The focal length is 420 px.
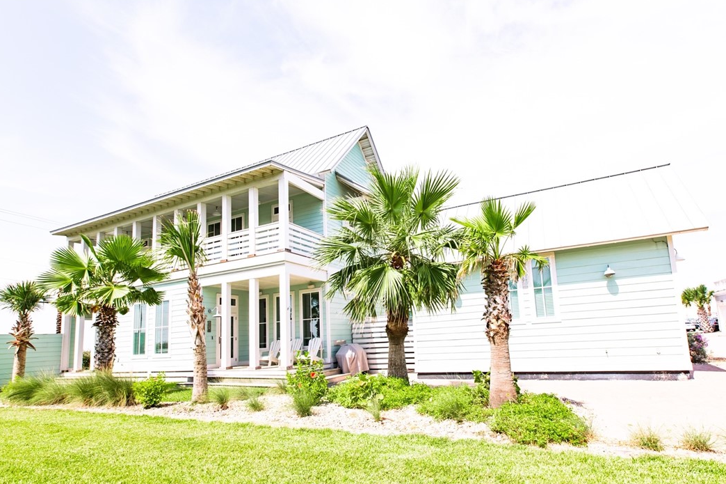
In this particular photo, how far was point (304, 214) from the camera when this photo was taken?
52.7 ft

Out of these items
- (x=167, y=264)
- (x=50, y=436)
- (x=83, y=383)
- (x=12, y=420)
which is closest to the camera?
(x=50, y=436)

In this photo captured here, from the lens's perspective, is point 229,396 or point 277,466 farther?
point 229,396

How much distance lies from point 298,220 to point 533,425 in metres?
12.0

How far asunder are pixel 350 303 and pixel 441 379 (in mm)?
4835

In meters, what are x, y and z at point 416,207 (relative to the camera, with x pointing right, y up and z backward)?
(1.19, 0.75, -9.33)

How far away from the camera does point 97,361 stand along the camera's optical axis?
11.6 metres

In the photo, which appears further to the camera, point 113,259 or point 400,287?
point 113,259

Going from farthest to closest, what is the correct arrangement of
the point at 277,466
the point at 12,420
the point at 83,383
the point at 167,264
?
the point at 167,264
the point at 83,383
the point at 12,420
the point at 277,466

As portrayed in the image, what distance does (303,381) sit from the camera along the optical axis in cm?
910

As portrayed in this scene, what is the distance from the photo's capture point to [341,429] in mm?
6745

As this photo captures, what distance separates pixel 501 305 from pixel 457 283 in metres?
1.66

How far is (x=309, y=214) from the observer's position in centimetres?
1592

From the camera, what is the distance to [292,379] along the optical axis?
365 inches

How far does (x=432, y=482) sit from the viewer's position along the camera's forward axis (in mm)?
4217

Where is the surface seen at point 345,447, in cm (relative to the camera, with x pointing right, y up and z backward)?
(-22, -270, -553)

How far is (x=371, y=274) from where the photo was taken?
355 inches

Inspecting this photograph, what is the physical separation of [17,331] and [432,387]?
49.9ft

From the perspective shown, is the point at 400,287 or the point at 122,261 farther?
the point at 122,261

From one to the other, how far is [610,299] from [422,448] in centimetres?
802

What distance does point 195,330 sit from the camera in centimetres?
1004

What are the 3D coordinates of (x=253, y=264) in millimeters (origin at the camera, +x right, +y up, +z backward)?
(-3485, -731, -13375)

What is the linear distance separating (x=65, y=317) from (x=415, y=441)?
18.3 metres
